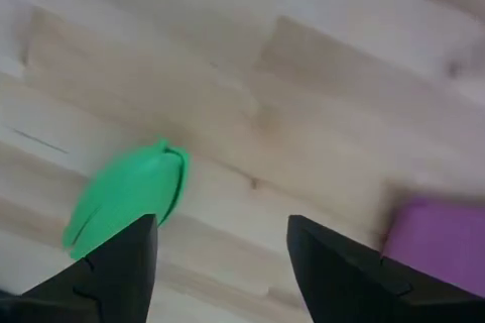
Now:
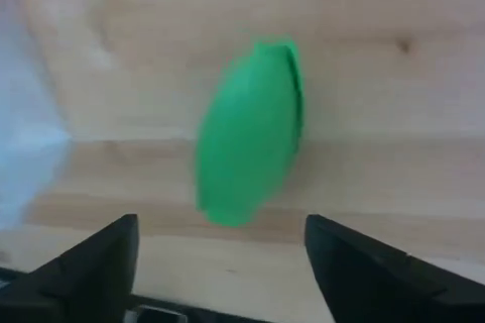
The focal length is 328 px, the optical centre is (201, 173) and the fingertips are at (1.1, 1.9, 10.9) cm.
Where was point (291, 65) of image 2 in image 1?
[180, 172]
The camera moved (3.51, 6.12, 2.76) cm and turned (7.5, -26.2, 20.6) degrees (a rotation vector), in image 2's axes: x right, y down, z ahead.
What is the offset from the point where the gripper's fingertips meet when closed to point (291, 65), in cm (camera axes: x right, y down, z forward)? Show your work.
Same point in image 1: (180, 172)
Lens distortion: small
Corrected for the turn = (180, 172) rotated by (-7.5, 26.2, -20.6) degrees = (344, 196)
Parallax in y = 196 - 65 = 131 px
Pixels from centre = 196 - 173 = 23 px
Depth = (focal length · move down - pixels from centre · move ahead) / parallax = (328 · 6.12 - 23 · 2.76) / 131 = (2007.36 - 63.48) / 131 = 1943.88 / 131 = 14.8 cm
Right of the camera = (x - centre x) · depth / focal length = (291 - 201) · 14.8 / 328 = 4.1 cm
Down from the camera = (y - centre y) · depth / focal length = (65 - 173) · 14.8 / 328 = -4.9 cm
From the fingertips = (right, down, depth) - fingertips = (4.1, -4.9, 14.8) - (1.1, 1.9, 10.9) = (3.0, -6.8, 3.9) cm
Would closing now pinch that exact spot? no
